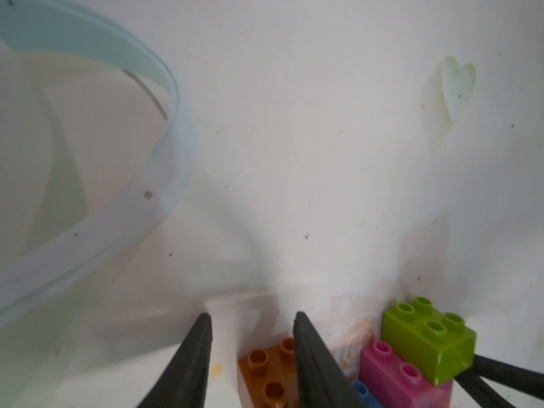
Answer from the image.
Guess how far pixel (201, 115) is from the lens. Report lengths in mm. 89 millimeters
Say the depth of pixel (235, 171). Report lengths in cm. 9.9 centimeters
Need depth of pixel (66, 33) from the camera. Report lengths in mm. 67 millimeters
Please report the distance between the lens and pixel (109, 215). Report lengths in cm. 8.0 centimeters
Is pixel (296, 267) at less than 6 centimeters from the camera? No
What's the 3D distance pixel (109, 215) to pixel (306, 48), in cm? 10.6 centimeters
